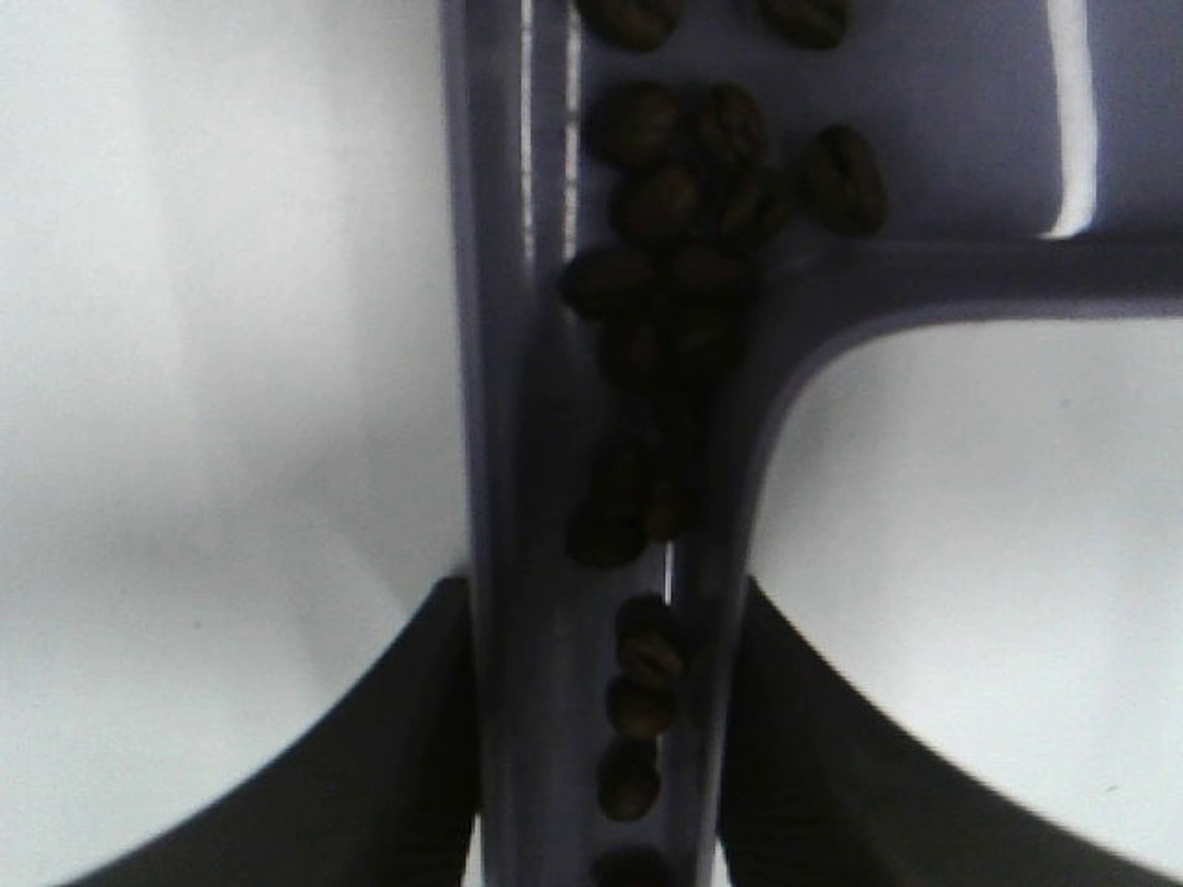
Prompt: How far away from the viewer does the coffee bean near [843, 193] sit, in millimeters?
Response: about 96 millimeters

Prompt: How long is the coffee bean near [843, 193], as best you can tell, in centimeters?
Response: about 1.2 centimeters

